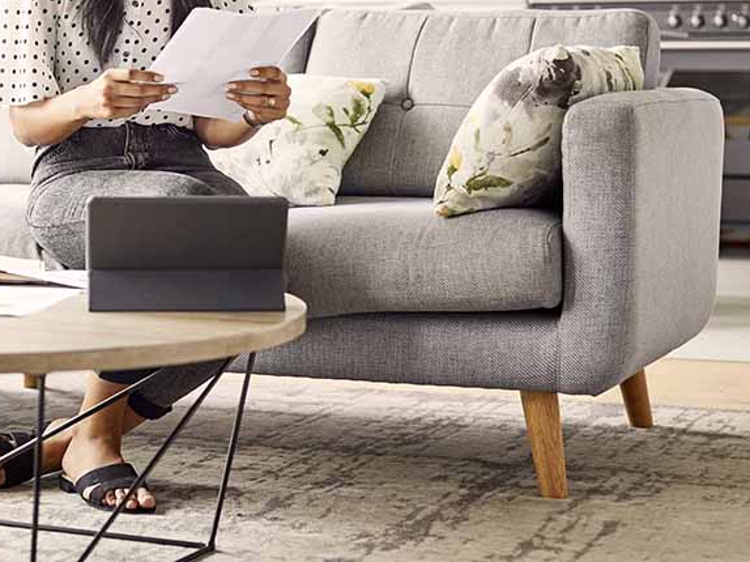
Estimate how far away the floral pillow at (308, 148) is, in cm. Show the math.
Opposite edges: (211, 160), (384, 86)
Physical span ≈ 34.4 cm
Span in pixels = √((384 − 211)² + (160 − 86)²) = 188 px
Focal length ≈ 1800 px
Depth = focal length × physical span / span in pixels = 1800 × 34.4 / 188 = 329.4 cm
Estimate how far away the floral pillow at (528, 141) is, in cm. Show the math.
Opposite edges: (596, 46), (449, 217)
Physical span ≈ 35.1 cm
Span in pixels = √((596 − 449)² + (217 − 46)²) = 225 px
Depth = focal length × physical span / span in pixels = 1800 × 35.1 / 225 = 280.8 cm
